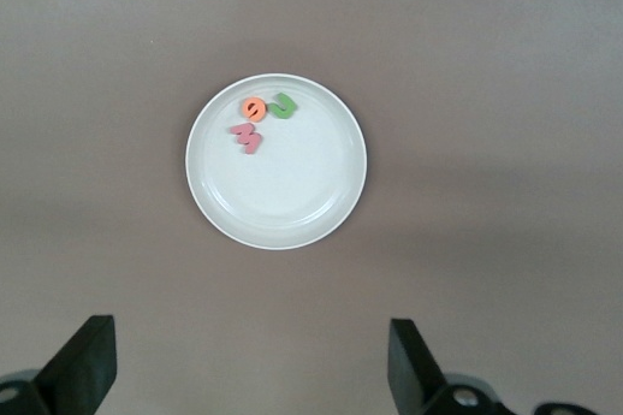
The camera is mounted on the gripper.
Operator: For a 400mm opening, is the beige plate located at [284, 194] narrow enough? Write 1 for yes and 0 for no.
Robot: 1
